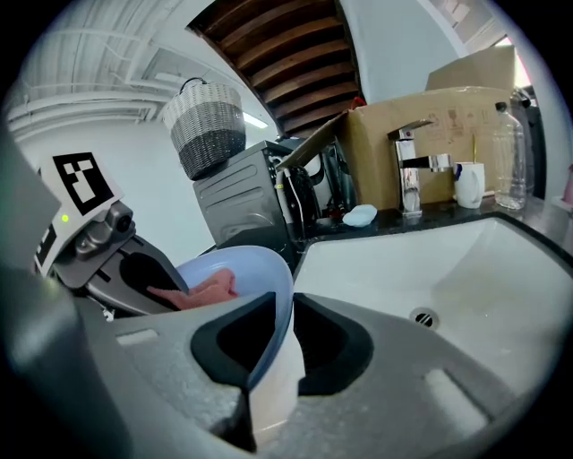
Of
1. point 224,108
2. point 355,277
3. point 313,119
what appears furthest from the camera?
point 313,119

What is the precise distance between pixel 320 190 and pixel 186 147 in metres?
1.09

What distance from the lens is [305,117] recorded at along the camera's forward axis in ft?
5.37

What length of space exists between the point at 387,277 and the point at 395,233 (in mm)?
110

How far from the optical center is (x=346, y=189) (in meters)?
1.18

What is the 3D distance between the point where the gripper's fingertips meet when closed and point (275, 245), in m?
0.18

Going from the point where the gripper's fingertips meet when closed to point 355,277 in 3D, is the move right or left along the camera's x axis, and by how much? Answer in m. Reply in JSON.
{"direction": "right", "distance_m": 0.105}

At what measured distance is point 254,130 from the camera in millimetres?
2599

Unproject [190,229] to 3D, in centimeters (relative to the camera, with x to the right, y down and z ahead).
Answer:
(-137.6, 2.4, 177.3)

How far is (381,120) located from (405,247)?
0.26m

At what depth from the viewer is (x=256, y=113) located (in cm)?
237.5

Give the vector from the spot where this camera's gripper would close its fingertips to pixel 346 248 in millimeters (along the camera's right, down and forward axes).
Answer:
(119, -15, 123)

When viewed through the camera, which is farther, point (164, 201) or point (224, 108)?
point (164, 201)

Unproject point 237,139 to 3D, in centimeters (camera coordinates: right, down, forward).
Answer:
(-21.8, -41.5, 56.0)

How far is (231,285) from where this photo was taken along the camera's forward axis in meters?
0.14

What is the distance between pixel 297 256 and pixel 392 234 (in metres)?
0.18

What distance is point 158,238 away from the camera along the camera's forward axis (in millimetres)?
1358

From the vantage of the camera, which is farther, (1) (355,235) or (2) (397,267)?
(1) (355,235)

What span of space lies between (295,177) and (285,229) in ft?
1.09

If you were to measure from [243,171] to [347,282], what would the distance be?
0.54 metres

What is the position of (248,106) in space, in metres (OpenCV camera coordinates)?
(-0.674, -2.291, 2.032)

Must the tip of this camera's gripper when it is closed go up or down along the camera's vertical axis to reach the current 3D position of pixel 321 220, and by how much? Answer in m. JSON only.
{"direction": "up", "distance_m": 0.069}

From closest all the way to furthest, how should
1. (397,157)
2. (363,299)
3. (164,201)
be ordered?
(363,299), (397,157), (164,201)

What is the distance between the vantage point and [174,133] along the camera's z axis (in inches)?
18.26

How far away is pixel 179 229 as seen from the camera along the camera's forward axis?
5.320 feet

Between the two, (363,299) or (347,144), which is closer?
(363,299)

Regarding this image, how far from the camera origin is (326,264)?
208 mm
